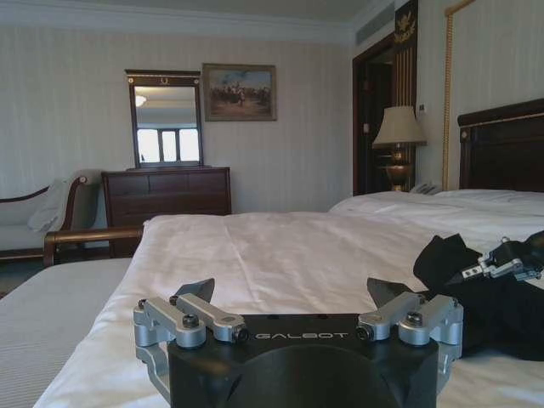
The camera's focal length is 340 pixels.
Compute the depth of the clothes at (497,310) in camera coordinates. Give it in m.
0.451 m
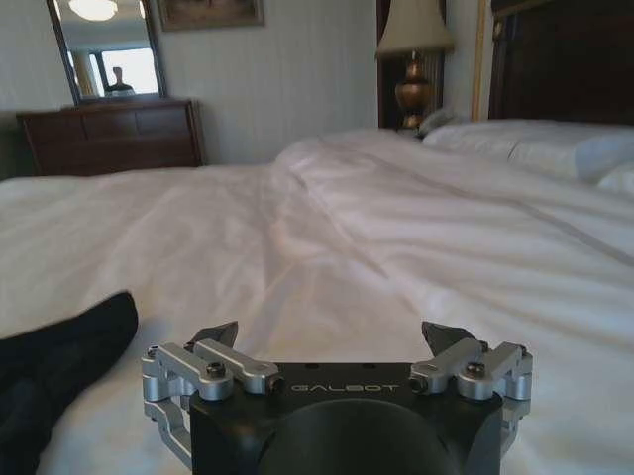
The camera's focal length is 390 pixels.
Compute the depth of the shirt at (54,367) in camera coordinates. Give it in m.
0.360 m
